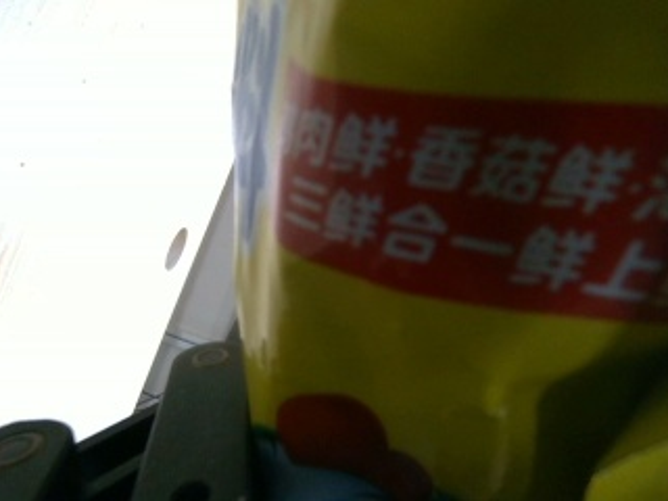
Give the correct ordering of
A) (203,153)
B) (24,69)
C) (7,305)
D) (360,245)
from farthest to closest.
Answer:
(203,153) → (7,305) → (24,69) → (360,245)

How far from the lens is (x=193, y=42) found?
1.238ft

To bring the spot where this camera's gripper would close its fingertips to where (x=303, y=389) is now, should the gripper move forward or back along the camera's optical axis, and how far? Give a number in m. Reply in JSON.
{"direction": "back", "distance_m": 0.048}

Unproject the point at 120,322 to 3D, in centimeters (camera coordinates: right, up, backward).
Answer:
(-21.2, -7.2, -46.1)

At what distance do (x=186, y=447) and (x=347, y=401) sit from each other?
0.024 metres

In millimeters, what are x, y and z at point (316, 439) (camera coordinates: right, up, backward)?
(-2, -27, -65)

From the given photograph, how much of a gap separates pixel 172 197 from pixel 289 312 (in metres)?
0.442

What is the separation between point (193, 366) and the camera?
8.5cm

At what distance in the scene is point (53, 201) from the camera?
273 mm

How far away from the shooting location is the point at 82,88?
259 mm

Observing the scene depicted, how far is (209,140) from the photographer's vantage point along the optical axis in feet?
1.714

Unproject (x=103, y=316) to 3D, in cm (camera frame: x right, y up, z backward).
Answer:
(-20.6, -5.9, -41.5)

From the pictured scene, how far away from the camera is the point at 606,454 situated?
0.059 meters

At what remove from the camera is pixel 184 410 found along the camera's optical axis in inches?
2.89

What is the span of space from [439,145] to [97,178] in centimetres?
31.5

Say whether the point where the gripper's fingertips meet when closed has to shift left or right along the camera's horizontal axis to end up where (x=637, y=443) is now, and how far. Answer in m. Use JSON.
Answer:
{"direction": "right", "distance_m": 0.024}

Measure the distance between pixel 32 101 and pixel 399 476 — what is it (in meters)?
0.247

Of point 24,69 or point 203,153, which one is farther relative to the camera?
point 203,153

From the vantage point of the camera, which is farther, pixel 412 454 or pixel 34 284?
pixel 34 284

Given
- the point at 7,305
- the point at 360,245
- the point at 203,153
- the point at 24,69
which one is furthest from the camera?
the point at 203,153

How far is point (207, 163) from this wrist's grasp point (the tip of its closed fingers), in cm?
48.0

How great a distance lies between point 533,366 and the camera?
0.055 m

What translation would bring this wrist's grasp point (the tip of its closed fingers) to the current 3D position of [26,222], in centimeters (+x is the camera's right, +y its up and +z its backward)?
(-18.3, 2.2, -14.4)

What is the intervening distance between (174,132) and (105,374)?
0.263 m

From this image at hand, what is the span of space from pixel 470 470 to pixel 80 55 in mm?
275

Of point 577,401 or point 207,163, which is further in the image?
point 207,163

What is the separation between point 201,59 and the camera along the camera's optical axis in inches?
16.15
